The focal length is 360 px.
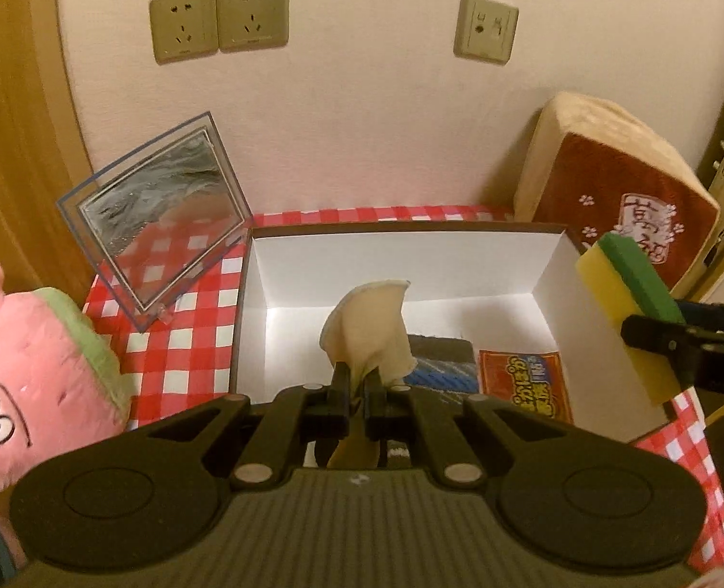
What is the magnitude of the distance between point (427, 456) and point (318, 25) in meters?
0.448

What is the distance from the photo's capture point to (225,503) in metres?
0.051

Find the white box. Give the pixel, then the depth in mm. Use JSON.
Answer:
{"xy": [551, 285], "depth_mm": 393}

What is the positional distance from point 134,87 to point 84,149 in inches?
5.01

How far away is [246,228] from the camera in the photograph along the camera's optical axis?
46.6cm

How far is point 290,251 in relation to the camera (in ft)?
1.101

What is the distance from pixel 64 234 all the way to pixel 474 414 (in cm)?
49.0

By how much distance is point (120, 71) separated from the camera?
31.2 cm

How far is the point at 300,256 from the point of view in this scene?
13.51 inches

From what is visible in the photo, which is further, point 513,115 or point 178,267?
point 513,115

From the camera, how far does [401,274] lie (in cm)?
37.7

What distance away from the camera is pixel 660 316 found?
150mm

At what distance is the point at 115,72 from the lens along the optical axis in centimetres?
31.0

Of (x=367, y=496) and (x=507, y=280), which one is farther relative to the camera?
(x=507, y=280)

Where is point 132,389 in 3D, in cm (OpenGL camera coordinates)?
(-24.0, -10.2, -31.0)

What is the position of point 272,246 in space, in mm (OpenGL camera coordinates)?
(-85, 45, -327)

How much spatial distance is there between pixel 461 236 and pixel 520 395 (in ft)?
0.584

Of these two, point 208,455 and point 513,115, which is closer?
point 208,455

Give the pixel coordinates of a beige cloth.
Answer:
(369, 324)
